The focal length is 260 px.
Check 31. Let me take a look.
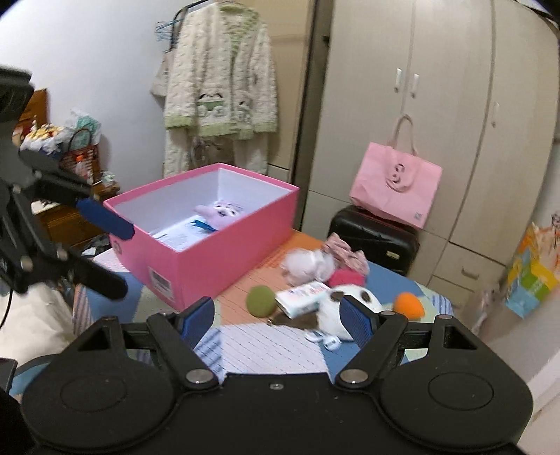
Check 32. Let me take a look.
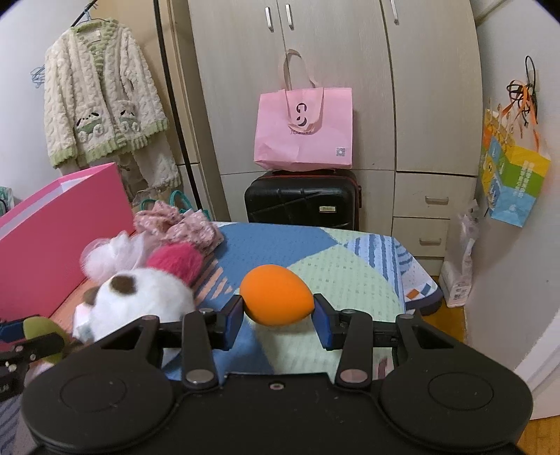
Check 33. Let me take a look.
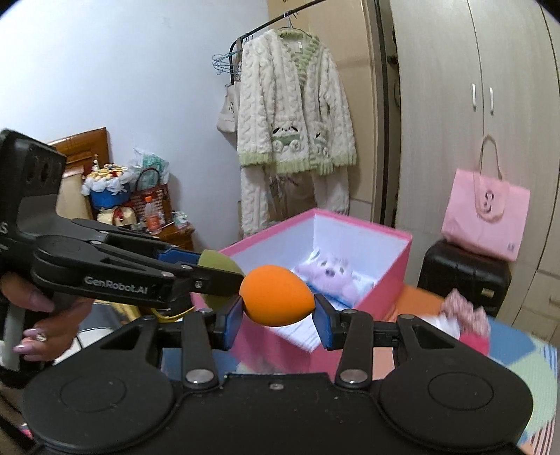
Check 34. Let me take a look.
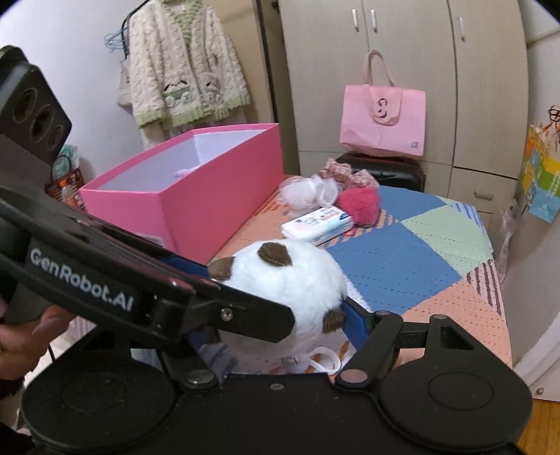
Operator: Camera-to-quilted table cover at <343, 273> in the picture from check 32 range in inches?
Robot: The distance from the camera to the quilted table cover at <343, 273> in the picture from check 32 comes out to 9.1 inches.
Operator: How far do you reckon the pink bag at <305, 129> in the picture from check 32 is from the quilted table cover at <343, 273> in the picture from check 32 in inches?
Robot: As the crow flies, the pink bag at <305, 129> in the picture from check 32 to the quilted table cover at <343, 273> in the picture from check 32 is 25.3 inches.
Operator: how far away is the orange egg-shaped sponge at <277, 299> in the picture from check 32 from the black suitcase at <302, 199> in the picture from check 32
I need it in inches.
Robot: The direct distance between the black suitcase at <302, 199> in the picture from check 32 and the orange egg-shaped sponge at <277, 299> in the picture from check 32 works out to 26.0 inches.
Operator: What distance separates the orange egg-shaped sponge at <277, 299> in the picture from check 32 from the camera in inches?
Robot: The orange egg-shaped sponge at <277, 299> in the picture from check 32 has a depth from the camera of 5.4 inches.
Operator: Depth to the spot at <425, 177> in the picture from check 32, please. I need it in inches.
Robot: The spot at <425, 177> in the picture from check 32 is at a depth of 32.6 inches.
